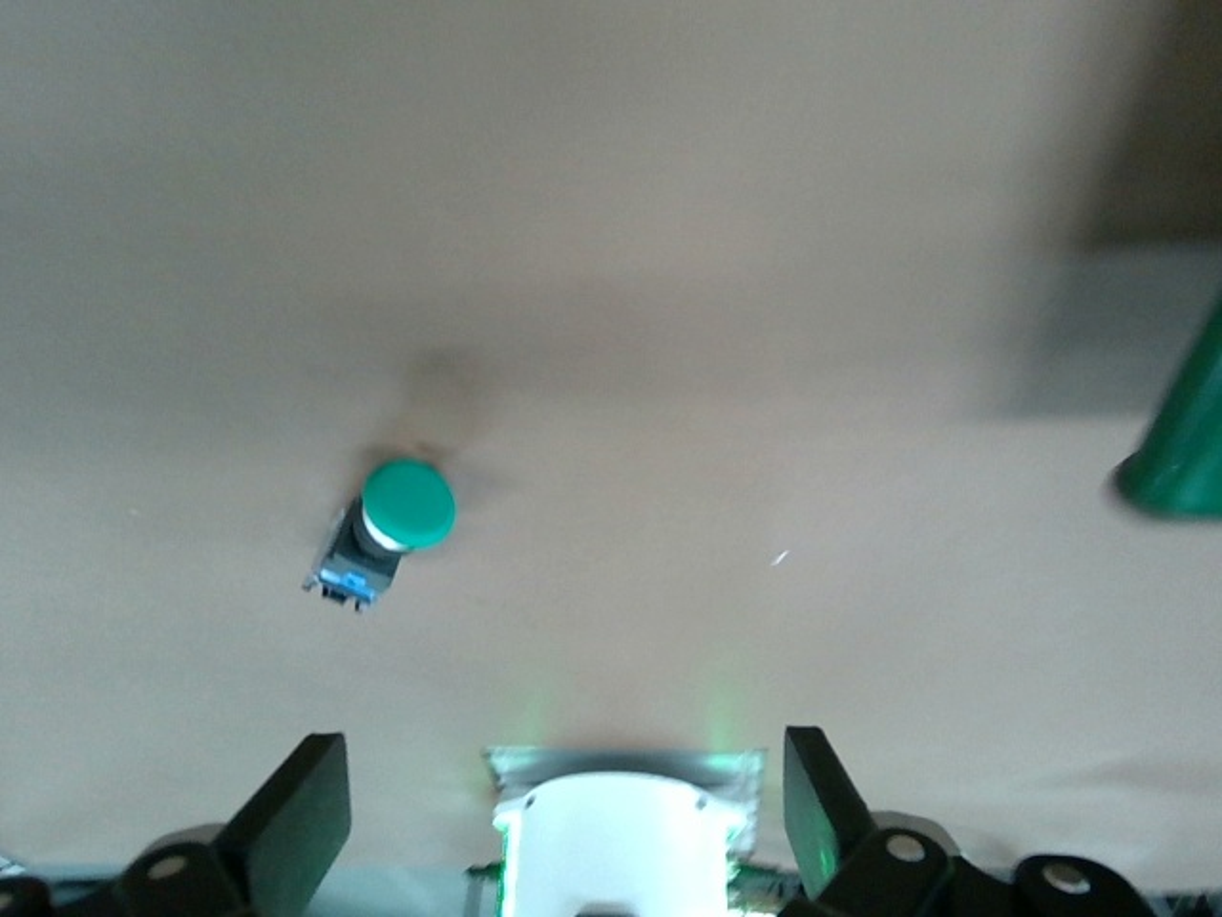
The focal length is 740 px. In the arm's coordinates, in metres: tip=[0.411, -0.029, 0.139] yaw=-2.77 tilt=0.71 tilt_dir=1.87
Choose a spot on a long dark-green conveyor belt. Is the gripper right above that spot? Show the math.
Long dark-green conveyor belt: pixel (1180, 442)
Going straight down, the gripper lands at: (606, 349)
Gap right in the picture ≈ 0.164 m
Gap up in the picture ≈ 0.017 m (as if seen from straight overhead; perspective puts the point's pixel below the landing spot)
Picture right, in the arm's axes = (cos(yaw), sin(yaw)) = (cos(-2.77), sin(-2.77)) = (-0.932, -0.363)
Picture up, in the arm's axes = (-sin(yaw), cos(yaw)) = (0.363, -0.932)
Move = gap right × picture right + gap up × picture up = 0.164 × (-0.932, -0.363) + 0.017 × (0.363, -0.932) = (-0.147, -0.075) m
Goal = tip + move = (0.411, -0.029) + (-0.147, -0.075) = (0.264, -0.104) m
Length of the move = √((-0.147)² + (-0.075)²) = 0.165 m
Lined up (within 0.02 m)? 0.165 ≥ 0.02, so no
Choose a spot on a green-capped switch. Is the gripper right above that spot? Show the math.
Green-capped switch: pixel (386, 528)
Going straight down, the gripper lands at: (606, 349)
Gap right in the picture ≈ -0.083 m
Gap up in the picture ≈ -0.053 m
Picture right, in the arm's axes = (cos(yaw), sin(yaw)) = (cos(-2.77), sin(-2.77)) = (-0.932, -0.363)
Picture up, in the arm's axes = (-sin(yaw), cos(yaw)) = (0.363, -0.932)
Move = gap right × picture right + gap up × picture up = -0.083 × (-0.932, -0.363) + (-0.053) × (0.363, -0.932) = (0.058, 0.080) m
Goal = tip + move = (0.411, -0.029) + (0.058, 0.080) = (0.469, 0.051) m
Length of the move = √(0.058² + 0.080²) = 0.099 m
Lined up (within 0.02 m)? 0.099 ≥ 0.02, so no
